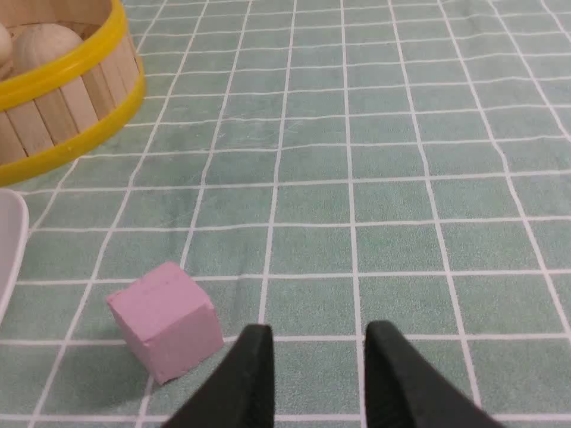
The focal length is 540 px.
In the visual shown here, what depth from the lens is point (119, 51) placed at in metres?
0.360

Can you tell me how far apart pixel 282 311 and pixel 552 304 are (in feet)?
0.385

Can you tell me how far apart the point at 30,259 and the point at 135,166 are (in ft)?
0.282

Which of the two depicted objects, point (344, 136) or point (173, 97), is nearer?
point (344, 136)

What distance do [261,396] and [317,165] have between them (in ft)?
0.777

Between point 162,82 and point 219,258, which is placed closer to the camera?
point 219,258

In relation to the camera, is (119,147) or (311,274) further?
(119,147)

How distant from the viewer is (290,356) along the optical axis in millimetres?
227

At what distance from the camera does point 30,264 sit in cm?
28.0

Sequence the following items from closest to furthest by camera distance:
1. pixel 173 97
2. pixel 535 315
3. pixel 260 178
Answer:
pixel 535 315 → pixel 260 178 → pixel 173 97

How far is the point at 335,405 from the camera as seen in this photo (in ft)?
0.686

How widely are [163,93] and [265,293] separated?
0.212m

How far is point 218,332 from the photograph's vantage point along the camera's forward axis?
0.733 ft

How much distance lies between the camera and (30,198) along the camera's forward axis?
1.054 ft

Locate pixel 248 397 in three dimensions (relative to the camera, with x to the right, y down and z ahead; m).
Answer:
(-0.006, 0.029, 0.085)

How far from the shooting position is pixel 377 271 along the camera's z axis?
25.7 cm

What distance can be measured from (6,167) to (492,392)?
286 millimetres

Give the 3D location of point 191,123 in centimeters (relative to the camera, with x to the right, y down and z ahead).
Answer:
(-6.4, -6.2, 36.8)

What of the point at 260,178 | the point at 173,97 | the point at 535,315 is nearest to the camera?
the point at 535,315

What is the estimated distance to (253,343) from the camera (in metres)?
0.105

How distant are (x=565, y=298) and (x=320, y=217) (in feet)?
0.396

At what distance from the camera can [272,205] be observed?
298 millimetres

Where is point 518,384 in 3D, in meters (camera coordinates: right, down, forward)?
(0.090, 0.066, 0.209)
